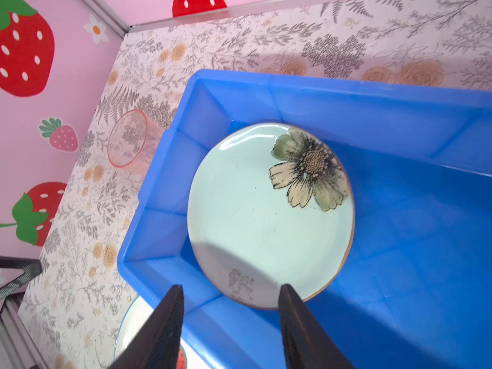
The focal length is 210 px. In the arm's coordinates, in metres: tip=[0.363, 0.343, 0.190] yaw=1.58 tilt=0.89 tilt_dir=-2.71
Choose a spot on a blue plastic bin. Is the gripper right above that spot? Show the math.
Blue plastic bin: at (426, 300)
Where the gripper would land: (290, 273)
Offset right in the picture ≈ 0.113 m
Offset up in the picture ≈ -0.020 m
Picture right, in the arm's axes = (cos(yaw), sin(yaw)) = (cos(1.58), sin(1.58)) = (-0.009, 1.000)
Picture up, in the arm's axes = (-sin(yaw), cos(yaw)) = (-1.000, -0.009)
Move = offset right * picture right + offset up * picture up = 0.113 * (-0.009, 1.000) + (-0.020) * (-1.000, -0.009) = (0.019, 0.113) m
Goal = tip + move = (0.363, 0.343) + (0.019, 0.113) = (0.382, 0.456) m
Length of the move = sqrt(0.019^2 + 0.113^2) = 0.115 m
Lined up (within 0.02 m)? 0.115 >= 0.02, so no
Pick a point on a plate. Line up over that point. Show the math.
Plate: at (272, 209)
Where the gripper would land: (290, 273)
Offset right in the picture ≈ -0.015 m
Offset up in the picture ≈ 0.064 m
Picture right, in the arm's axes = (cos(yaw), sin(yaw)) = (cos(1.58), sin(1.58)) = (-0.009, 1.000)
Picture up, in the arm's axes = (-sin(yaw), cos(yaw)) = (-1.000, -0.009)
Move = offset right * picture right + offset up * picture up = -0.015 * (-0.009, 1.000) + 0.064 * (-1.000, -0.009) = (-0.064, -0.016) m
Goal = tip + move = (0.363, 0.343) + (-0.064, -0.016) = (0.299, 0.327) m
Length of the move = sqrt((-0.064)^2 + (-0.016)^2) = 0.066 m
Already lined up (within 0.02 m)? 0.066 >= 0.02, so no
